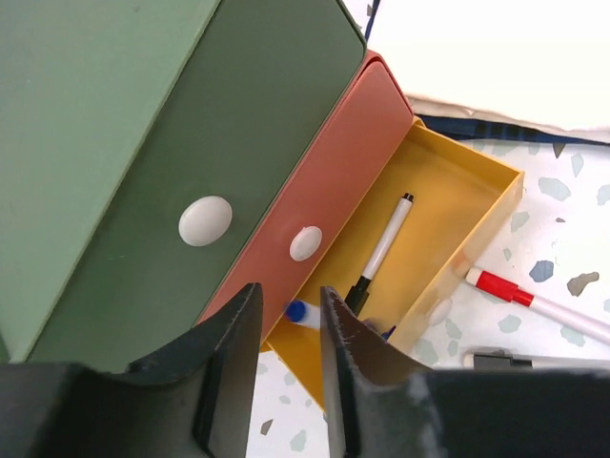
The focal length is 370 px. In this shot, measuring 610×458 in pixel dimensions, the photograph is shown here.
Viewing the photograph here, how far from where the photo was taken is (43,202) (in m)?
0.138

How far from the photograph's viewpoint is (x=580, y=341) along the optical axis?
0.225m

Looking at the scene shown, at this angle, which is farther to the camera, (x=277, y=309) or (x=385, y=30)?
(x=385, y=30)

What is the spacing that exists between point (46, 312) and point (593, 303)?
11.08 inches

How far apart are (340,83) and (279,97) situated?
0.108 feet

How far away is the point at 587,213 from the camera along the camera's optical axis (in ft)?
0.764

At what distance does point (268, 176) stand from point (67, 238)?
0.076 meters

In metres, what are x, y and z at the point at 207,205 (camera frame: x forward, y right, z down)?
(0.134, -0.037, -0.010)

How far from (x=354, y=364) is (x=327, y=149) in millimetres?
118

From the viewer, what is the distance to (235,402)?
0.075m

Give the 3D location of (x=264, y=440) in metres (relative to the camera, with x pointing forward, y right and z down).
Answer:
(0.327, -0.041, 0.184)

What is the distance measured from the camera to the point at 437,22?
262mm

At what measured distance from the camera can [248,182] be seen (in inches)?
5.88

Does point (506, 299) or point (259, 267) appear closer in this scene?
point (259, 267)

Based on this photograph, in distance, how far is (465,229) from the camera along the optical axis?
263 millimetres

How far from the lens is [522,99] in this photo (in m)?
0.231

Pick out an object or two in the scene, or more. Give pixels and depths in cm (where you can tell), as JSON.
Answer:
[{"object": "blue-capped marker", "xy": [303, 313]}, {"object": "red-capped marker", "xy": [515, 295], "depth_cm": 23.8}, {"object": "black-capped marker", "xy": [386, 243], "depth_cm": 28.3}]

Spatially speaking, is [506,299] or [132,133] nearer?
[132,133]
